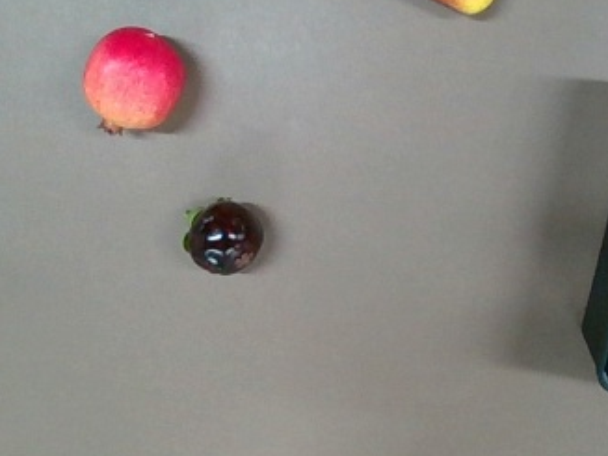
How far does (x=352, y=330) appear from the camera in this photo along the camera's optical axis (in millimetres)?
634

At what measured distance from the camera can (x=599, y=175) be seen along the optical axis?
1.909 ft

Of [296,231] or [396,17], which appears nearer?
[396,17]

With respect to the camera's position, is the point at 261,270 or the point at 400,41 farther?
the point at 261,270

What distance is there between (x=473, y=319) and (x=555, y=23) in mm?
258

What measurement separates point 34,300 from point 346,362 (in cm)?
28.5

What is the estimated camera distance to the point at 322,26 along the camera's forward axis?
23.49 inches

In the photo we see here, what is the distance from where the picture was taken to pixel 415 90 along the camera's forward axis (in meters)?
0.59

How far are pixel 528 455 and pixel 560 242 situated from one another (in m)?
0.20

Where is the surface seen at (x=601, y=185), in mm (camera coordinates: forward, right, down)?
(583, 251, -36)

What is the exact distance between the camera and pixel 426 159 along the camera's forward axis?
60.1 centimetres

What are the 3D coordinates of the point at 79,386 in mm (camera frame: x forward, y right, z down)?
(682, -202, 144)

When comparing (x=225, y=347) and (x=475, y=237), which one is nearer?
(x=475, y=237)

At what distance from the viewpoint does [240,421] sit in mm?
664

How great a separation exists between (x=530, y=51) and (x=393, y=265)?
0.21 m

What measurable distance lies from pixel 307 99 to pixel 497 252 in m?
0.21

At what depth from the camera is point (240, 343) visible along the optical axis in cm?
65.2

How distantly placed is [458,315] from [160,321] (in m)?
0.26

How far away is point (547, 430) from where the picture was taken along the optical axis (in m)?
0.62

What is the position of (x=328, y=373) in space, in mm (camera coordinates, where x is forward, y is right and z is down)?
(644, 23, 129)

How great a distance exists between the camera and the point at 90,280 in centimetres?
66.4
